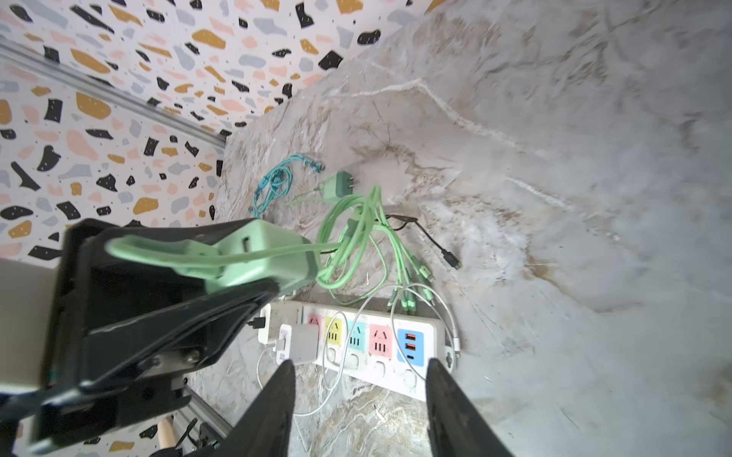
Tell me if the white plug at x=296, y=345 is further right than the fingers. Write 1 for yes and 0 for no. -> 0
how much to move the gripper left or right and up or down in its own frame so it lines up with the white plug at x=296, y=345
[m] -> left 0.092; down 0.209
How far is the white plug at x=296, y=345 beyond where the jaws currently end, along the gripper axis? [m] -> 0.188
